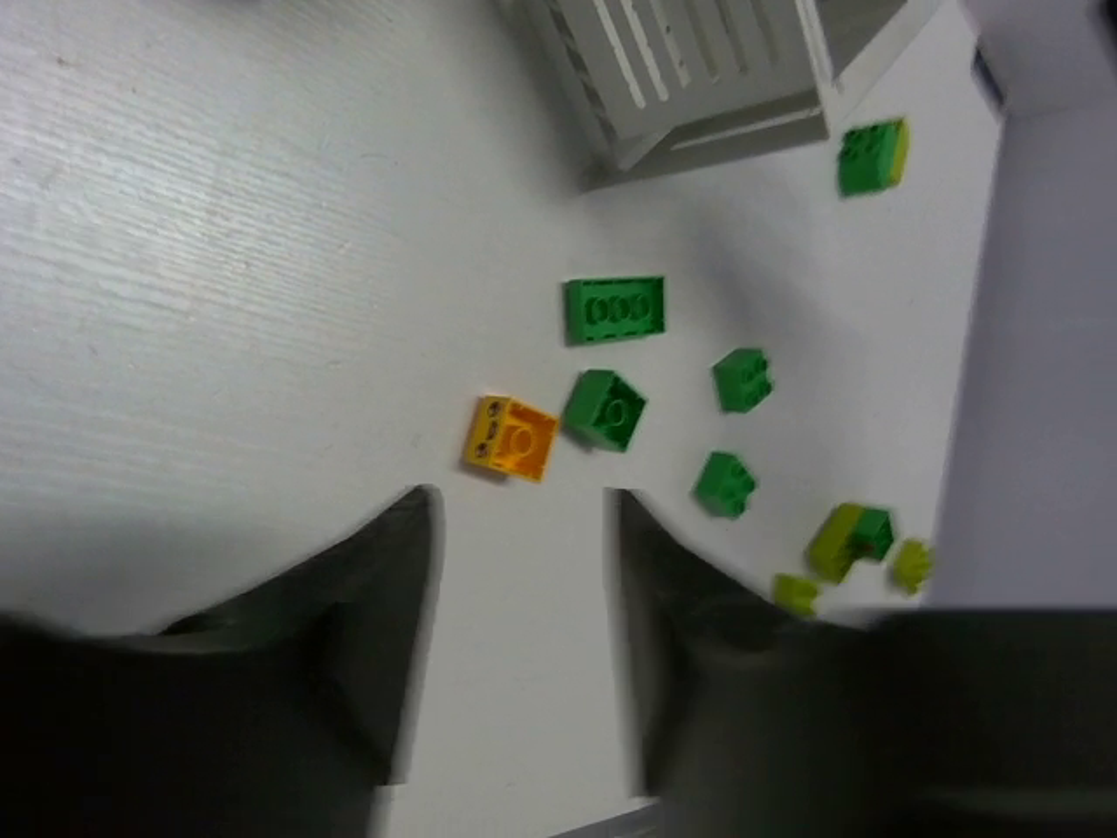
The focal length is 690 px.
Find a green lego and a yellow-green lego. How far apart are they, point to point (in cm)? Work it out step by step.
Green lego: at (606, 309), depth ≈ 35.2 cm
Yellow-green lego: at (913, 566), depth ≈ 65.0 cm
Offset across the image ≈ 37.4 cm
Depth offset = 65.0 − 35.2 = 29.8 cm
Straight-line distance = √(offset across the image² + depth offset²) = √(37.4² + 29.8²) = 47.8 cm
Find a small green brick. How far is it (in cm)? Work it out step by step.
Pixel: (723, 487)
Opposite edges: (712, 514), (738, 459)
Size in pixels = √((738 − 712)² + (514 − 459)²) = 61 px
Actual size ≈ 3.9 cm
Depth = focal length × actual size / size in pixels = 690 × 3.9 / 61 = 44.1 cm
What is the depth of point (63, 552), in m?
0.215
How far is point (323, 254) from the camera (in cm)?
26.1
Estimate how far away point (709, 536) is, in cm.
44.8
